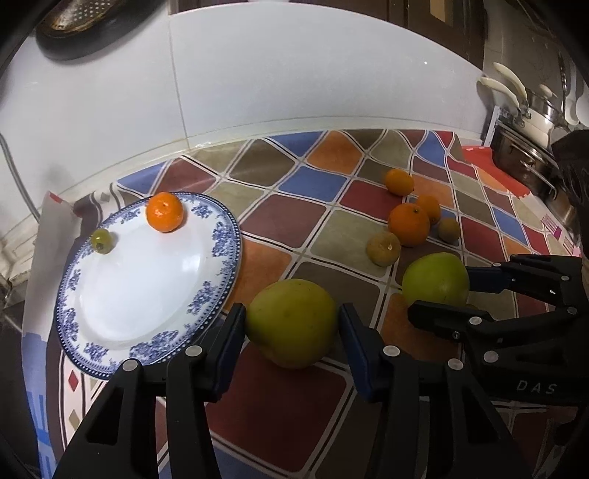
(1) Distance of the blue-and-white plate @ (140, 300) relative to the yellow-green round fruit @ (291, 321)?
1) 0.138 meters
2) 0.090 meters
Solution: 1) 0.138 meters
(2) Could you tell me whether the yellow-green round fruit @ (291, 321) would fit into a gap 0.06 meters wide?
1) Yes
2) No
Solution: 1) Yes
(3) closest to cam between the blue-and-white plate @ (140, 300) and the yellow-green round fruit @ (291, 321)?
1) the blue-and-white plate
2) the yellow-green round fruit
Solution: 2) the yellow-green round fruit
